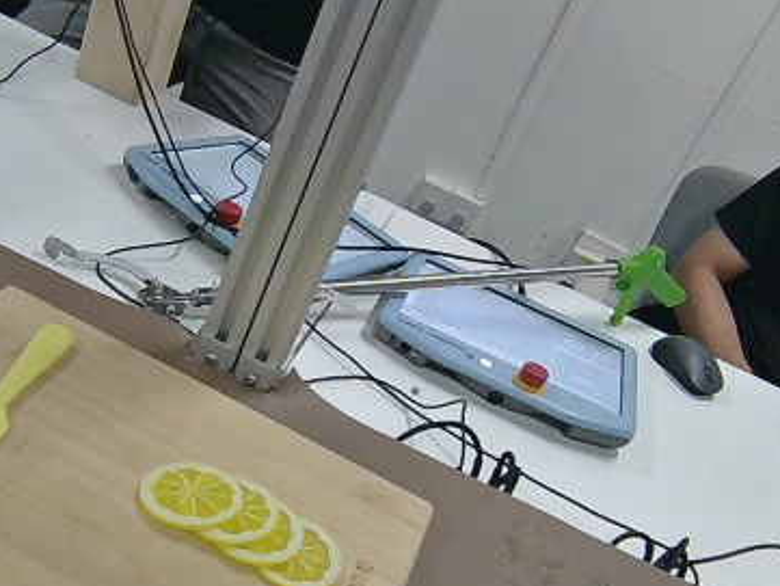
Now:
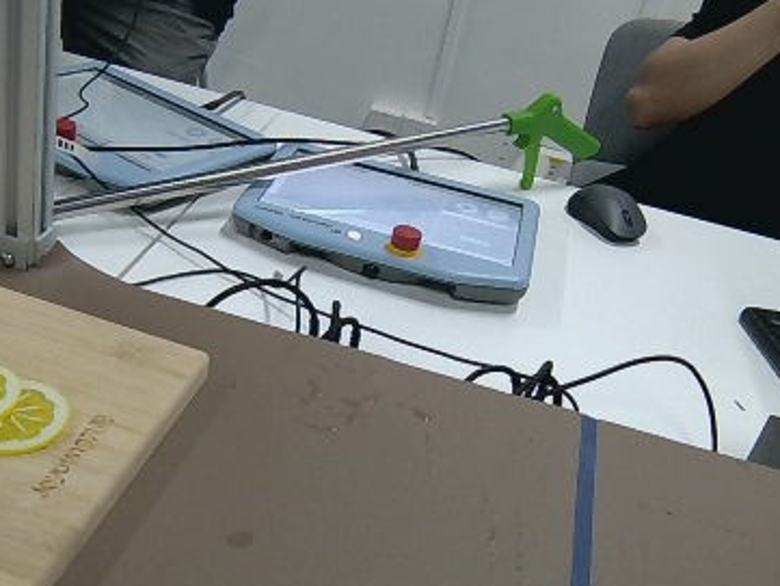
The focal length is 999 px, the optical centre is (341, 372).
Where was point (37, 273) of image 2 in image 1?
[278, 397]
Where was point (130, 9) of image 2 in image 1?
[257, 73]
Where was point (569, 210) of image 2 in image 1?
[652, 354]
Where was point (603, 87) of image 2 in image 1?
[671, 221]
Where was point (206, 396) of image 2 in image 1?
[428, 544]
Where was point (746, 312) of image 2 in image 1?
out of view
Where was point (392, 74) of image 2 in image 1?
[450, 150]
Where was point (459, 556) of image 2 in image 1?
out of view
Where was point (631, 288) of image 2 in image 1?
[712, 446]
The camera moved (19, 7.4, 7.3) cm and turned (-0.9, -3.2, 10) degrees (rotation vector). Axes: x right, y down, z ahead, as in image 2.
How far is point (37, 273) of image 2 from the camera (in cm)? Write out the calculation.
Match in image 1: (278, 397)
Lens distortion: small
Without the rotation = (278, 397) rotated by (0.9, 3.2, -10) degrees = (338, 387)
Disparity in x = 338 − 37 = 301 px
Pixels from centre = 338 − 341 = -3 px
Depth = (focal length × move right − pixels from centre × move ahead) ÷ disparity = (999 × 19 − (-3) × 7.3) ÷ 301 = (18981 − (-21.9)) ÷ 301 = 19002.9 ÷ 301 = 63.1 cm
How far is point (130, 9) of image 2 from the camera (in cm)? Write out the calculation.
Match in image 1: (257, 73)
Lens distortion: small
Without the rotation = (257, 73) rotated by (0.9, 3.2, -10) degrees = (260, 72)
Disparity in x = 260 − 130 = 130 px
Pixels from centre = 260 − 341 = -81 px
Depth = (focal length × move right − pixels from centre × move ahead) ÷ disparity = (999 × 19 − (-81) × 7.3) ÷ 130 = (18981 − (-591.3)) ÷ 130 = 19572.3 ÷ 130 = 150.6 cm
